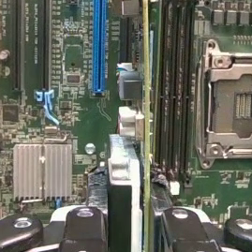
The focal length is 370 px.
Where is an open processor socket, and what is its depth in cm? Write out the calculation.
Position in the image: (244, 97)
Edge pixels: (240, 158), (243, 53)
Apparent size = √((243 - 240)² + (158 - 53)²) = 105 px
Physical size ≈ 8.3 cm
Distance = focal length × physical size / apparent size = 370 × 8.3 / 105 = 29.2 cm
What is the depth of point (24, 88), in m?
0.28
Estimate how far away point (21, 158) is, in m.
0.28
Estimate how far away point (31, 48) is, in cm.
27.9
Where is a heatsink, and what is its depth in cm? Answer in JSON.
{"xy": [41, 171], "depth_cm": 28.4}
